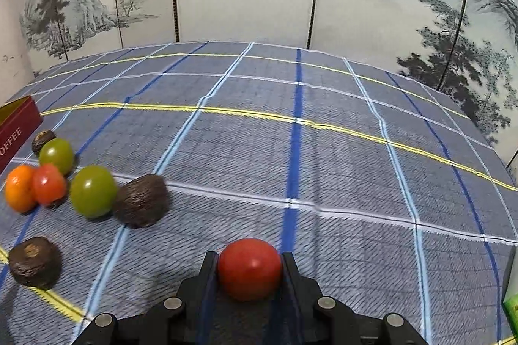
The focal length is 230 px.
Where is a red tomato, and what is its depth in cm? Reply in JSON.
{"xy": [250, 268], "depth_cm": 10.1}
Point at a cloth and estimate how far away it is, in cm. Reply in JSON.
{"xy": [326, 169], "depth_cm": 18.3}
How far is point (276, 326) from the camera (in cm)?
10.7
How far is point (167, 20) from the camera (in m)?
0.692
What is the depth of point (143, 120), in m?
0.224
